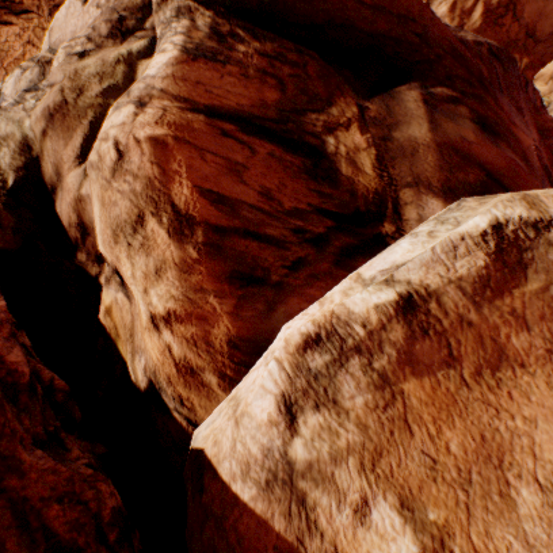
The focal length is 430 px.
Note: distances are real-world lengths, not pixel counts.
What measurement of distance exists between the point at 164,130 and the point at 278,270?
8.24ft

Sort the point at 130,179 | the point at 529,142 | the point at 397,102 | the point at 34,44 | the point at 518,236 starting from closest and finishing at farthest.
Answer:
the point at 518,236 < the point at 130,179 < the point at 397,102 < the point at 529,142 < the point at 34,44

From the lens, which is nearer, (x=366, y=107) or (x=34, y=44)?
(x=366, y=107)

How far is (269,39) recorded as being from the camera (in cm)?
798

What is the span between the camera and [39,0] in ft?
96.6

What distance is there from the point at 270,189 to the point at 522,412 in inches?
171

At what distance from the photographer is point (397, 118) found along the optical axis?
775 cm

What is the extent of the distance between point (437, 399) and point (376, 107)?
5966mm

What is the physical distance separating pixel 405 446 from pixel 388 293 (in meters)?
1.17

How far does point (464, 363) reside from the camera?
363 centimetres

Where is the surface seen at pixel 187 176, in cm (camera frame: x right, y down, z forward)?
(-122, -136, 570)

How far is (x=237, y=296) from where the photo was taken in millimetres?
5828

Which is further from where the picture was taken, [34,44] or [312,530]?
[34,44]

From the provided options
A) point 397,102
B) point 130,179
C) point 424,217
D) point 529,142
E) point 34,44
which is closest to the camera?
point 130,179

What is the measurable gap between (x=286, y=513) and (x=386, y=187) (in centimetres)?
529

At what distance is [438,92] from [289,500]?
297 inches

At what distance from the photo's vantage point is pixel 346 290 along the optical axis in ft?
13.1

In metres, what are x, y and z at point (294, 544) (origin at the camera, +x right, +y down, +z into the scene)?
(0.11, 2.00, 3.43)

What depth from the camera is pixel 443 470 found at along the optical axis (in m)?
3.45

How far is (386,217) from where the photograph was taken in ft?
23.5

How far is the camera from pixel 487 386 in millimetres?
3597

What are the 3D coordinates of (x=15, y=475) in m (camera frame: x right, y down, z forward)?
(-2.51, 1.90, 4.01)

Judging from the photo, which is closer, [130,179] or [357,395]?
[357,395]
